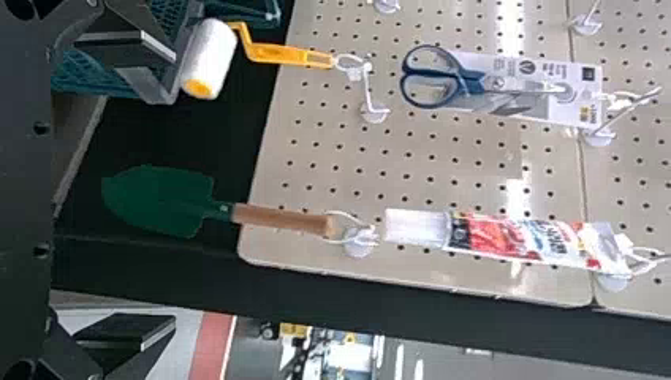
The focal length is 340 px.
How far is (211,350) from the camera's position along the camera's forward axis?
3.111 m

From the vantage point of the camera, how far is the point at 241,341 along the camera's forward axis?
3.665 m

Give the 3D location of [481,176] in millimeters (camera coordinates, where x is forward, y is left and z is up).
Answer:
(418, -172, 14)

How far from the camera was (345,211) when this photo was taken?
0.406 m

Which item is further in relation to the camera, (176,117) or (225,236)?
(176,117)

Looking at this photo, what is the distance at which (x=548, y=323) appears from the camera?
39.0 cm

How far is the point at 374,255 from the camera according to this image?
1.280ft

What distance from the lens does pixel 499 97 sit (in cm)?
35.7

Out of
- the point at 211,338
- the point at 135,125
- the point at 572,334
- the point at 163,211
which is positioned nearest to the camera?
the point at 163,211

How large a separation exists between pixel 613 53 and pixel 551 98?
0.217 meters

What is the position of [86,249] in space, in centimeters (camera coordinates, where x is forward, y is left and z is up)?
(43.0, 32.1, -7.7)

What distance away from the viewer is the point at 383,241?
0.395 metres

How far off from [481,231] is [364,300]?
0.555 ft

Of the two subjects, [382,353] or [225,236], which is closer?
[225,236]

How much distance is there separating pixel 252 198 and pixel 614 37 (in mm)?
544

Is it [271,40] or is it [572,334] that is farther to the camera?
[271,40]

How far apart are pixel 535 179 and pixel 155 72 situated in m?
0.486

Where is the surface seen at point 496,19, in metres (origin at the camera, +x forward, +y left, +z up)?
(0.492, -0.224, 0.243)

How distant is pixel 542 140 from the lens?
16.98 inches

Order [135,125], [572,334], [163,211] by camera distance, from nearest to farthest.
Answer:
[163,211] → [572,334] → [135,125]

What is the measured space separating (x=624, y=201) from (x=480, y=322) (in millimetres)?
225

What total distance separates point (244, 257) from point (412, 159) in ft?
0.757

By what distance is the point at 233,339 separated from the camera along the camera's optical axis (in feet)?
11.815
